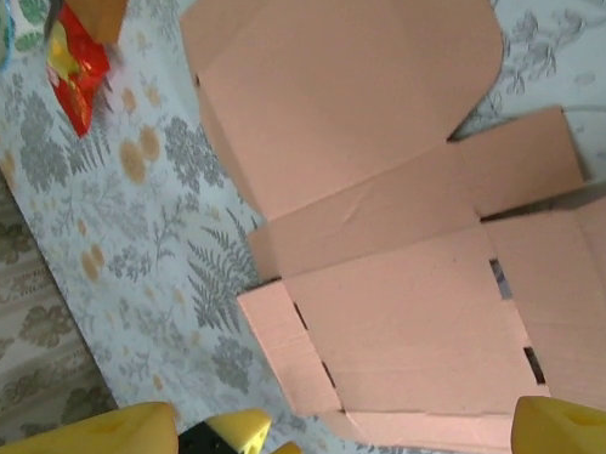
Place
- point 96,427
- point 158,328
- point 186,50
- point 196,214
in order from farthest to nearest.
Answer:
point 158,328 → point 196,214 → point 186,50 → point 96,427

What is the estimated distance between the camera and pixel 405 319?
260 mm

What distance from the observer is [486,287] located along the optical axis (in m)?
0.220

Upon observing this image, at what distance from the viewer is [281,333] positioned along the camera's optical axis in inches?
12.86

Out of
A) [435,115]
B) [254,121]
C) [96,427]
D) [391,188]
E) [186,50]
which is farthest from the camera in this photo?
[186,50]

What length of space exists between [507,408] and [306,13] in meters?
0.232

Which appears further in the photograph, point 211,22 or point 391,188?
point 211,22

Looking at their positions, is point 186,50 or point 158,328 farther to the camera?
point 158,328

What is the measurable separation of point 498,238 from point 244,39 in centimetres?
18.9

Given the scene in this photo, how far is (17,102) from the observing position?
1.902 feet

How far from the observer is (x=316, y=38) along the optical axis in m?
0.258

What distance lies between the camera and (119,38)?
1.280ft

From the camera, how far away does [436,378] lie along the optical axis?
0.842 feet

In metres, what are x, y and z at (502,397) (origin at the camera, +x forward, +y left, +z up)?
(0.231, -0.102, -0.087)

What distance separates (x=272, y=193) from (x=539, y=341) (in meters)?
0.177

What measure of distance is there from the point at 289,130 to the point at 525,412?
0.224 meters

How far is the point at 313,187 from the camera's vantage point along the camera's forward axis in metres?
0.283

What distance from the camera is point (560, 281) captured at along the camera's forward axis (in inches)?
7.39

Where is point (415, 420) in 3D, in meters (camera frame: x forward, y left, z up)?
(0.279, -0.068, -0.117)

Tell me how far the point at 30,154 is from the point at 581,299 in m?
0.625

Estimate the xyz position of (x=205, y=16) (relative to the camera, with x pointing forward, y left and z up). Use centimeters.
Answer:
(30.8, 6.1, 13.3)

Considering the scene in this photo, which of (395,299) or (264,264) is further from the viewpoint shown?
(264,264)

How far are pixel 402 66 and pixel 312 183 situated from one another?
3.39 inches
